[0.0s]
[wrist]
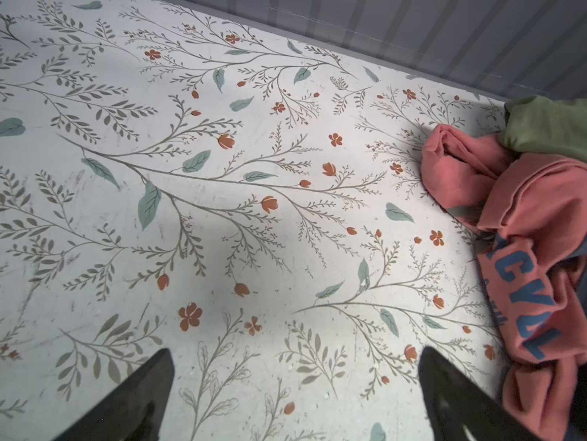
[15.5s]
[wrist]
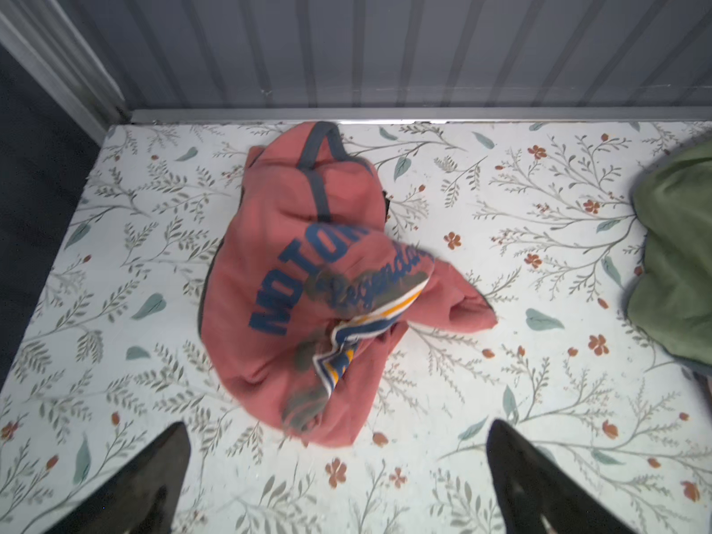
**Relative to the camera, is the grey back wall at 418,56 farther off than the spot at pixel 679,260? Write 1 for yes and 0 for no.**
1

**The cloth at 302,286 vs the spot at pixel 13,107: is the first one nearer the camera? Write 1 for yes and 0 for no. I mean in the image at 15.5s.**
1

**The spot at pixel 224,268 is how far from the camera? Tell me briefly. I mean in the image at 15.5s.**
I'd estimate 20.2cm.

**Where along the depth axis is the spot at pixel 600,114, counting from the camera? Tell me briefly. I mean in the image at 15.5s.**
Roughly 38.2cm.

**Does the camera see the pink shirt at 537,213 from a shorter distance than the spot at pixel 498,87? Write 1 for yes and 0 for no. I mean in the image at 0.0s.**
1

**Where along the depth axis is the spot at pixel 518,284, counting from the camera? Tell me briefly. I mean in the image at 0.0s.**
About 20.3cm.

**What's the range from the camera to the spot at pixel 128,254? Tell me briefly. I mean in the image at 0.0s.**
I'd estimate 18.4cm.

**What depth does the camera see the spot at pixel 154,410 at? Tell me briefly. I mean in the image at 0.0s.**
Close to 8.4cm.

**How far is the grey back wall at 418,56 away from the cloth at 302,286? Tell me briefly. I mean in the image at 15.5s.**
Roughly 28.8cm.

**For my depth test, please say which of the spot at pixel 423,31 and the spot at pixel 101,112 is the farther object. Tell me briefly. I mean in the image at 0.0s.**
That would be the spot at pixel 423,31.

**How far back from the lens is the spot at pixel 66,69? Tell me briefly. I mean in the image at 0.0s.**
23.4cm, roughly.

